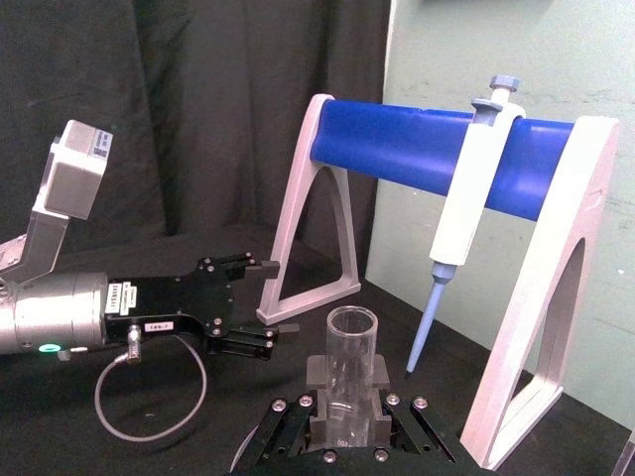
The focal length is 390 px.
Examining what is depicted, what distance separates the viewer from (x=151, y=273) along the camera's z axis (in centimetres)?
62.1

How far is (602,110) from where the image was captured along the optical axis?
57.3cm

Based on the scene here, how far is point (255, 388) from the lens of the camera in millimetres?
399

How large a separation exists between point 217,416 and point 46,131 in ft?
1.66

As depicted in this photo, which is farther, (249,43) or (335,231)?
(335,231)

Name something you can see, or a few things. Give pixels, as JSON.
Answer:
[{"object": "test tube", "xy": [352, 360]}]

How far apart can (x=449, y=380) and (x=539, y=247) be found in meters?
0.23

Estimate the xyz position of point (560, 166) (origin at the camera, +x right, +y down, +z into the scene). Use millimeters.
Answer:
(160, -48, 254)

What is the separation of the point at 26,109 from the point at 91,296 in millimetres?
437

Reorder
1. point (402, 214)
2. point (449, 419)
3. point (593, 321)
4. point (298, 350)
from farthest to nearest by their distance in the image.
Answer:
point (402, 214), point (593, 321), point (298, 350), point (449, 419)

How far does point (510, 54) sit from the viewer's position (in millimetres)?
655

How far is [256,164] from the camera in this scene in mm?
822

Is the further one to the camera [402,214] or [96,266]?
[402,214]

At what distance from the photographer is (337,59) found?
80.4 centimetres

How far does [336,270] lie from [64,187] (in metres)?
0.49

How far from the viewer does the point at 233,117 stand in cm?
75.4

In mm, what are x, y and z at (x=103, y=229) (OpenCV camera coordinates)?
(-380, -16, 693)

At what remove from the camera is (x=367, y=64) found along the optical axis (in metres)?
0.83
